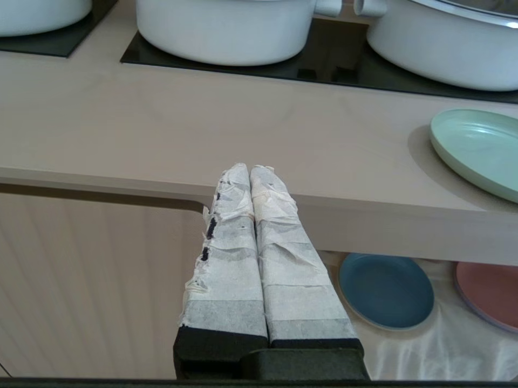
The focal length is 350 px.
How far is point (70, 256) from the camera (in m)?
0.439
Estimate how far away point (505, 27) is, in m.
0.518
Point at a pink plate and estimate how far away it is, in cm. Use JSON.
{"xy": [510, 297], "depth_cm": 74.4}
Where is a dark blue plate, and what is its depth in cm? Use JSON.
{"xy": [386, 291], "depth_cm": 75.0}
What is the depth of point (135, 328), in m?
0.563
